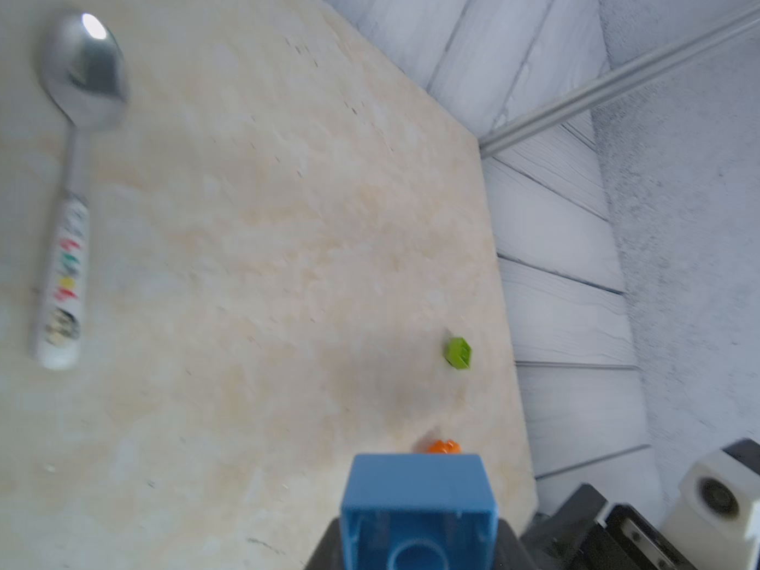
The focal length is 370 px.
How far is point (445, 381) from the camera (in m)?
0.510
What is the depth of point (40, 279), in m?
0.187
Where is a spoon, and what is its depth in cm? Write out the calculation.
Pixel: (80, 63)
Edges: (77, 360), (85, 13)
Size in pixels = sqrt((85 - 77)^2 + (360 - 13)^2) = 347 px
True size: about 19.7 cm
Depth = focal length * true size / size in pixels = 370 * 19.7 / 347 = 21.0 cm
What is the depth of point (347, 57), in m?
0.450
